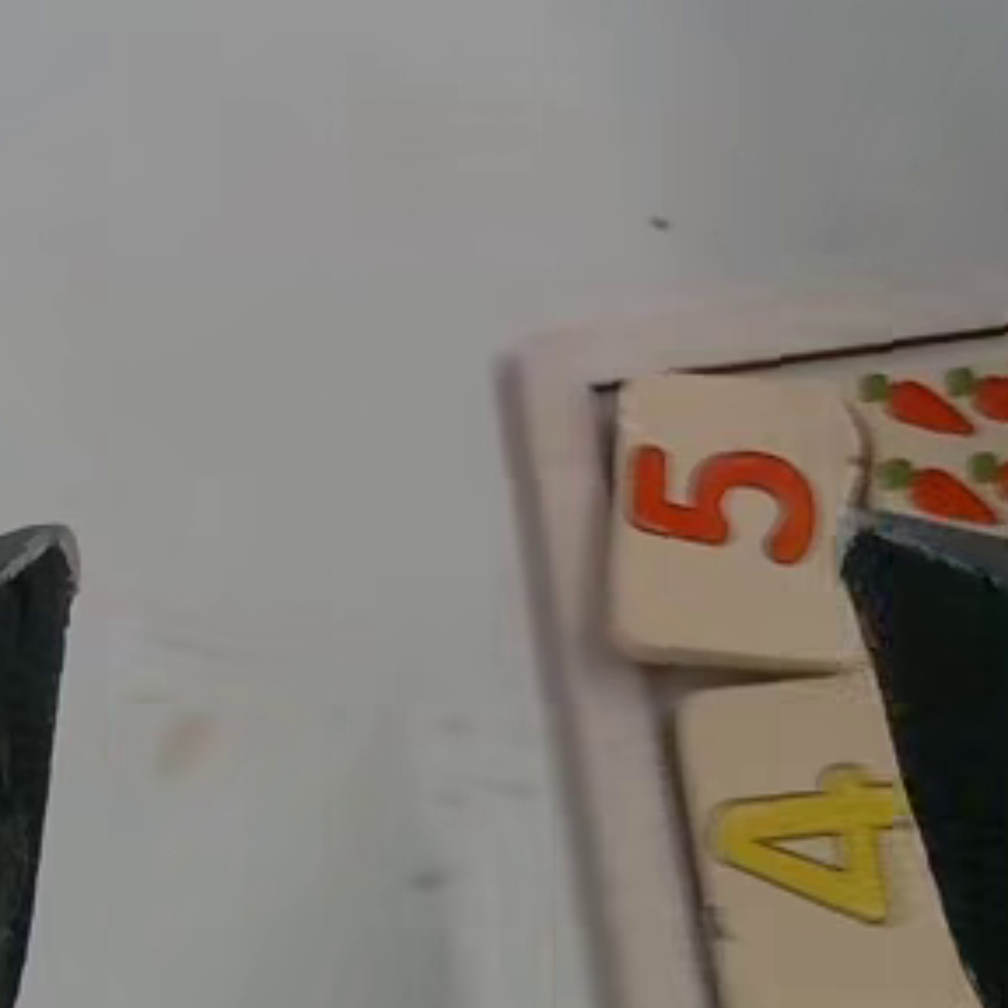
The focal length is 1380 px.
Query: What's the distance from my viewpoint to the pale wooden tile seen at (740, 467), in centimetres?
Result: approx. 16 cm
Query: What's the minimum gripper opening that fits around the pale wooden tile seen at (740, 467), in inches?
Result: approx. 1 in
